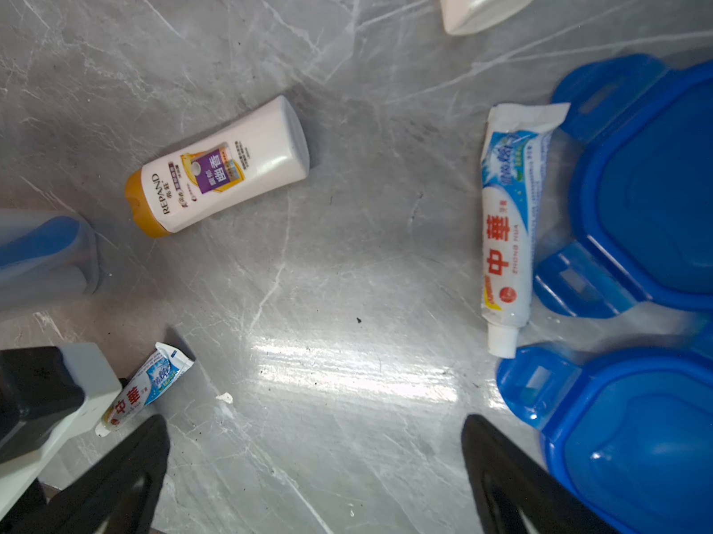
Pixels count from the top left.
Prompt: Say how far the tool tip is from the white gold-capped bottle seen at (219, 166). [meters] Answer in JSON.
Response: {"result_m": 0.127}

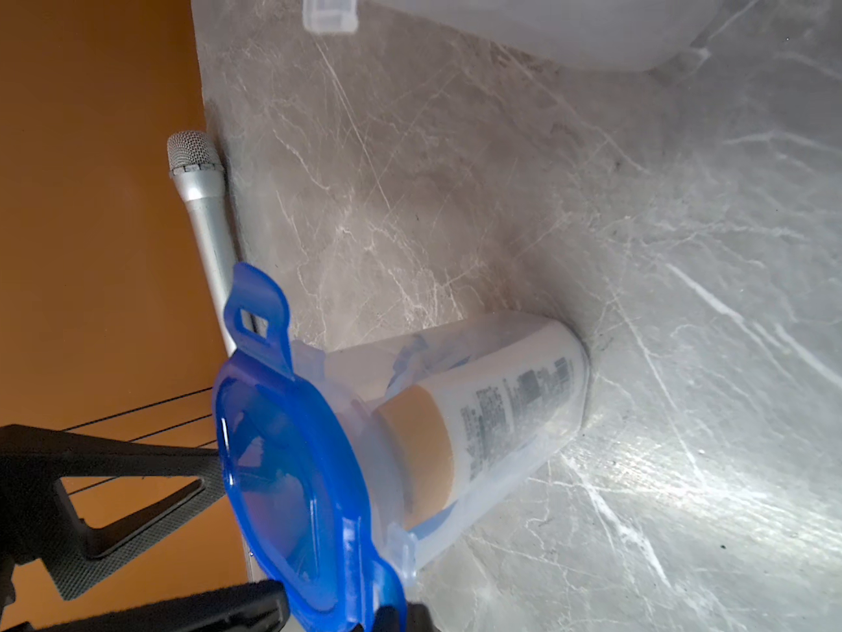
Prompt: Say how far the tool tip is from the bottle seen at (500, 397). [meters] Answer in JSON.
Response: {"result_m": 0.086}

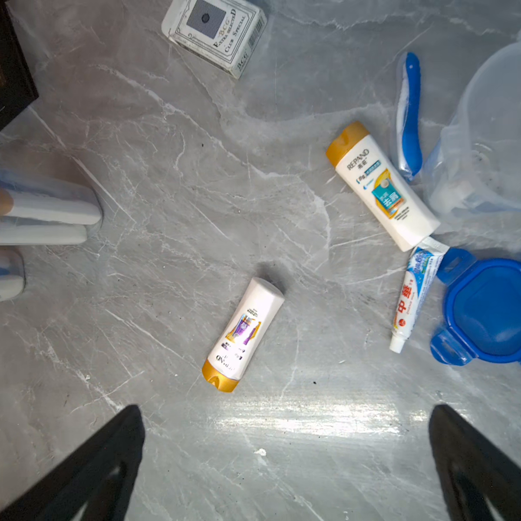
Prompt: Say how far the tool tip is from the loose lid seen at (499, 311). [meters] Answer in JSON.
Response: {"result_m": 0.251}

